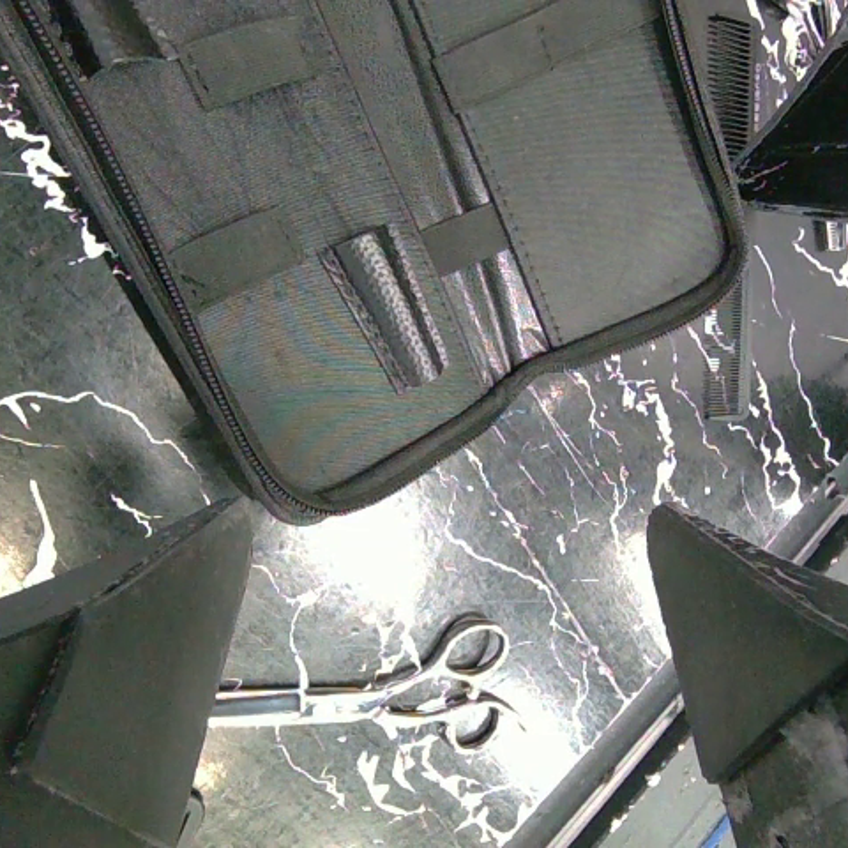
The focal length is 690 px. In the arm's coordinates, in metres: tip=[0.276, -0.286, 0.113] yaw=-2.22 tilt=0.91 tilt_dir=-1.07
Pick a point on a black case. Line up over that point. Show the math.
Black case: at (377, 212)
Spot straight below the gripper: (329, 474)
Error right in the image ≈ 0.018 m
Error up in the image ≈ 0.087 m
Image right, in the arm's axes = (cos(yaw), sin(yaw)) = (cos(-2.22), sin(-2.22)) = (-0.605, -0.797)
Image up, in the arm's axes = (-sin(yaw), cos(yaw)) = (0.797, -0.605)
Move = error right * image right + error up * image up = 0.018 * (-0.605, -0.797) + 0.087 * (0.797, -0.605) = (0.058, -0.067) m
New position = tip + move = (0.276, -0.286) + (0.058, -0.067) = (0.334, -0.353) m
Distance to move = sqrt(0.058^2 + (-0.067)^2) = 0.089 m
Lined up already (within 0.02 m)? 0.089 >= 0.02, so no
